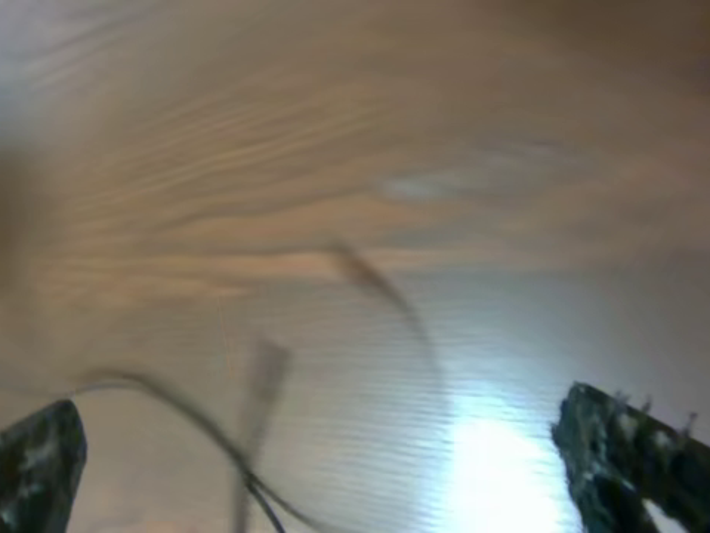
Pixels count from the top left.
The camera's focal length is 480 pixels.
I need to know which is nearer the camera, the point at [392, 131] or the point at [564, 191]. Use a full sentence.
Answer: In this photo, of the point at [392, 131] and the point at [564, 191], the one closer to the camera is the point at [564, 191].
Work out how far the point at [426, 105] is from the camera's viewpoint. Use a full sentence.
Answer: From the lens, the point at [426, 105] is about 225 millimetres away.
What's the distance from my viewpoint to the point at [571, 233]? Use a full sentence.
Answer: The distance from the camera to the point at [571, 233] is 204 millimetres.
